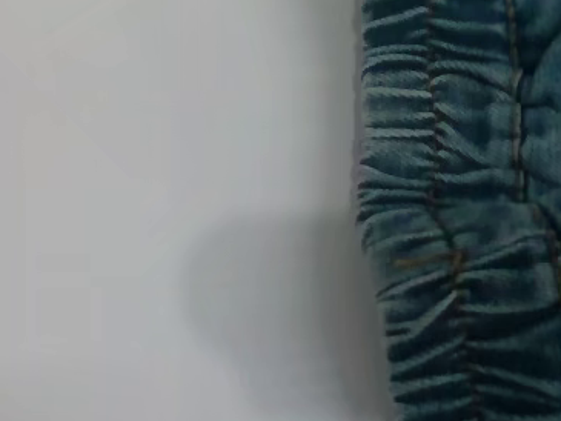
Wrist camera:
### closer to camera: the spot at pixel (455, 62) or the waist near (460, 294)?
1: the spot at pixel (455, 62) 2: the waist near (460, 294)
2: the waist near (460, 294)

### How far back from the lens is the spot at pixel (76, 8)?
1: 56.6 centimetres 2: 28.6 centimetres
2: 28.6 centimetres

### Now find how far the spot at pixel (394, 66) is from the waist near (460, 294).
1: 7.2 centimetres 2: 27.6 centimetres 3: 14.1 centimetres 4: 53.7 centimetres
1: 7.2 centimetres

### I want to know how far the spot at pixel (361, 257) is from the camera.
1: 14.4 centimetres 2: 24.8 centimetres
2: 24.8 centimetres

